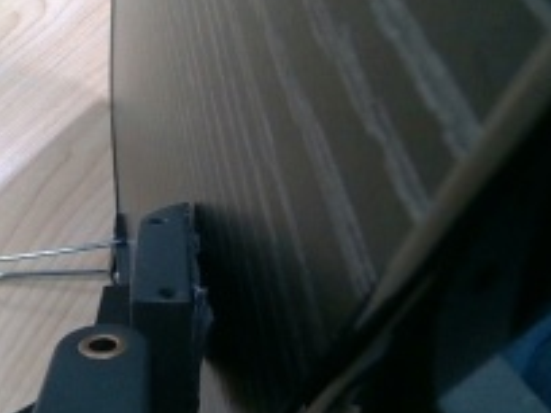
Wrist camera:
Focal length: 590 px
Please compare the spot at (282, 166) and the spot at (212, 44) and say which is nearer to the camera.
The spot at (282, 166)

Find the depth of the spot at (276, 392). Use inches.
2.8 in

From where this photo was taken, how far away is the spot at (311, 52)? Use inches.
2.7 in

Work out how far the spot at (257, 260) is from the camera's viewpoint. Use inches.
3.2 in

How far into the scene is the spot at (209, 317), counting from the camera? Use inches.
3.7 in

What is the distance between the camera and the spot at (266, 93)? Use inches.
3.3 in

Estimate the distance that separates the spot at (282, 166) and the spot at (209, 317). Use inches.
1.3 in

